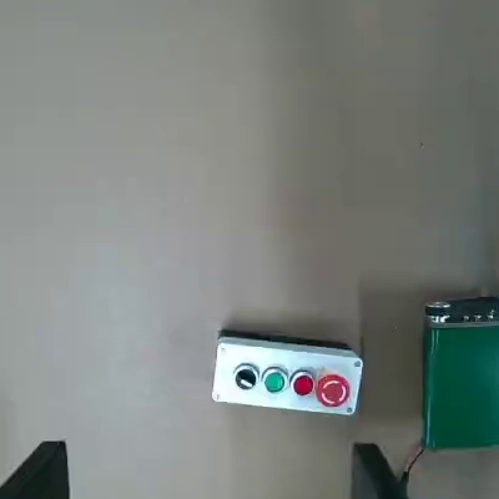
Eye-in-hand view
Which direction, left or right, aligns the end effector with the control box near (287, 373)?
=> Right.
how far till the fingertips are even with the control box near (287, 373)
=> 396 mm.
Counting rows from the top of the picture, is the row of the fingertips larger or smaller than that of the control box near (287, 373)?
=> Larger.
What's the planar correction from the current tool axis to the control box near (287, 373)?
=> Right by 57 mm, then down by 92 mm.
